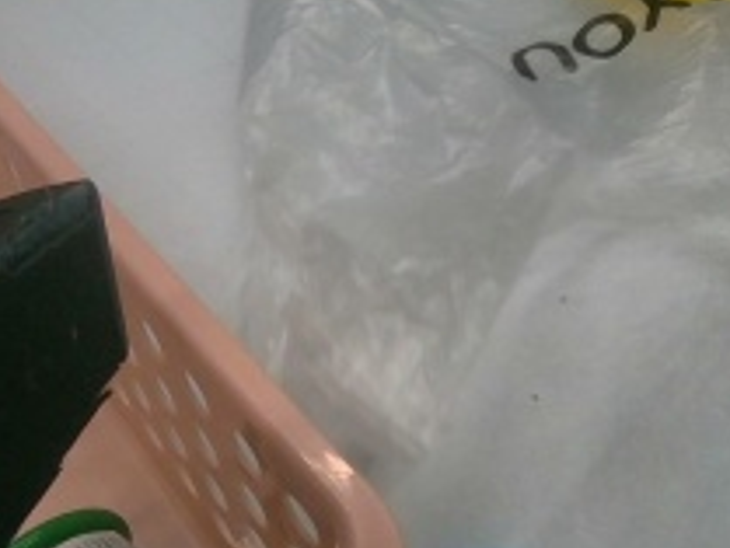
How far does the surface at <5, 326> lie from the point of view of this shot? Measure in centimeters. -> About 6.9 cm
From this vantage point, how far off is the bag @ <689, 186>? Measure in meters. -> About 0.271 m
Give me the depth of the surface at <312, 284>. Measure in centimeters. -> About 24.3 cm
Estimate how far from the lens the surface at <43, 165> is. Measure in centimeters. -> About 15.3 cm
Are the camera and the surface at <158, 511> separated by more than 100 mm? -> Yes
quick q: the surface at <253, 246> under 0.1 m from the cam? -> No
